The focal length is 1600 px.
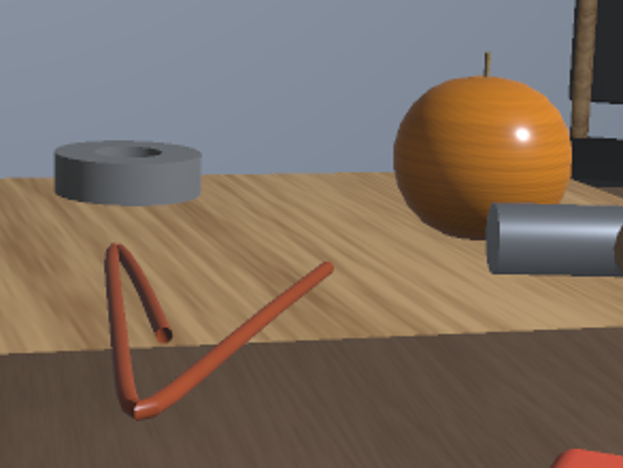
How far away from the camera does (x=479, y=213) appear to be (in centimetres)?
64.1

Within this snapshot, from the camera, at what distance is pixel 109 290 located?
541 millimetres

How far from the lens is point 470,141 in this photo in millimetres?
633

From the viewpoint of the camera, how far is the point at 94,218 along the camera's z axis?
26.87 inches

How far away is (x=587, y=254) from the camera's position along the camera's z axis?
60.2cm

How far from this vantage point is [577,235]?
60.0 cm

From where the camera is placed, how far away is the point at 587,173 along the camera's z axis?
7.153 feet
